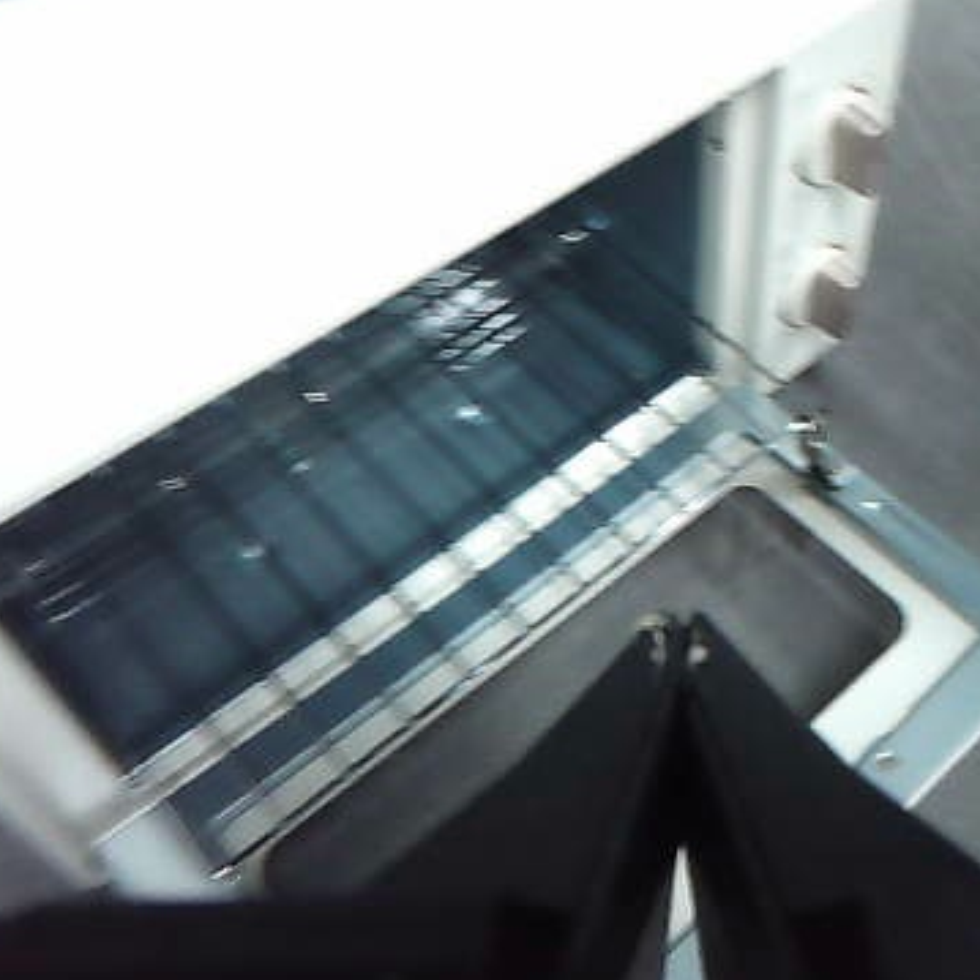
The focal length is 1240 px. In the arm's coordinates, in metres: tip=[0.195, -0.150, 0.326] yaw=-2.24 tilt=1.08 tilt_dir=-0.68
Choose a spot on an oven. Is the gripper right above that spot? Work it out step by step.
Oven: pixel (328, 211)
Where the gripper would land: below the picture
Error right in the picture: about -0.094 m
Error up in the picture: about 0.205 m
Picture right, in the arm's axes = (cos(yaw), sin(yaw)) = (cos(-2.24), sin(-2.24)) = (-0.620, -0.784)
Picture up, in the arm's axes = (-sin(yaw), cos(yaw)) = (0.784, -0.620)
Move = error right * picture right + error up * picture up = -0.094 * (-0.620, -0.784) + 0.205 * (0.784, -0.620) = (0.219, -0.053) m
New position = tip + move = (0.195, -0.150) + (0.219, -0.053) = (0.414, -0.203) m
Distance to move = sqrt(0.219^2 + (-0.053)^2) = 0.225 m
Lined up (within 0.02 m)? 0.225 >= 0.02, so no
